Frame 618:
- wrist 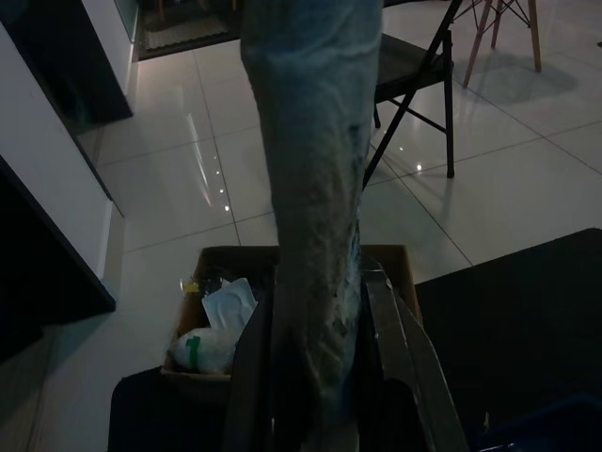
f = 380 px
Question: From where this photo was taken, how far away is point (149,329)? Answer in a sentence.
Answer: It's roughly 84.3 centimetres from the lens.

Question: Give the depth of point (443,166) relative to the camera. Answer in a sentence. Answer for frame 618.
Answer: It's roughly 115.7 centimetres from the lens.

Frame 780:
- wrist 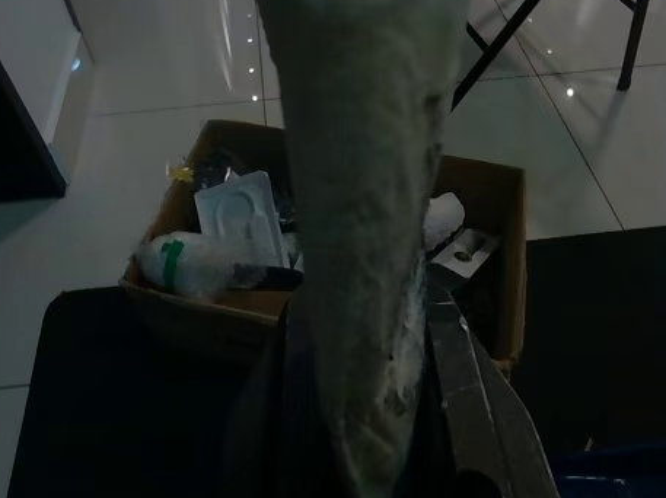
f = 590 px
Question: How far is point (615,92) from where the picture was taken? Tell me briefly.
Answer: 104.9 centimetres.

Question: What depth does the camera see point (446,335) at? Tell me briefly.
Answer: Estimated at 7.6 centimetres.

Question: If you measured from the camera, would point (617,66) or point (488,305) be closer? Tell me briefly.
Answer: Going with point (488,305).

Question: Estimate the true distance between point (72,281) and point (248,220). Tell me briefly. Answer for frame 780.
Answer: roughly 31.3 centimetres

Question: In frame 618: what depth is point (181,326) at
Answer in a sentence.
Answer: I'd estimate 64.9 centimetres.

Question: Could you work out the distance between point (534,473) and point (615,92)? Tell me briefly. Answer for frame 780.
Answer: Around 114.8 centimetres.

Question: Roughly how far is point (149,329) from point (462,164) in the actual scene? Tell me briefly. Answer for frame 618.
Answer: Best guess: 100.8 centimetres.

